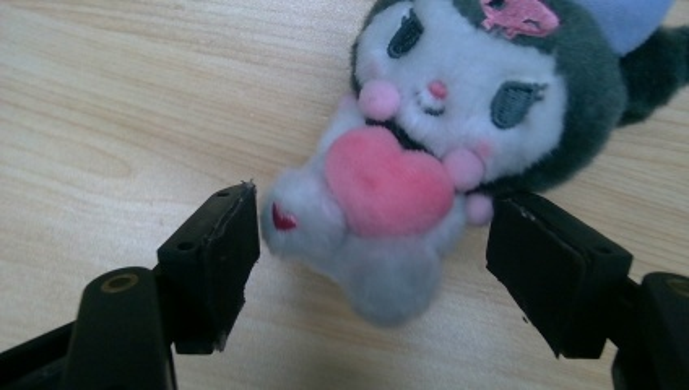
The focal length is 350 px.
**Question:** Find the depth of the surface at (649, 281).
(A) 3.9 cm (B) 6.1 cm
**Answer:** B

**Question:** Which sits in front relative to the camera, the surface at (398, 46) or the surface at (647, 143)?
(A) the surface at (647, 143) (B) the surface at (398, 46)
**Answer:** B

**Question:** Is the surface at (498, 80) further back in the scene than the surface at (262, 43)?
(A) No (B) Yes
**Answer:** A

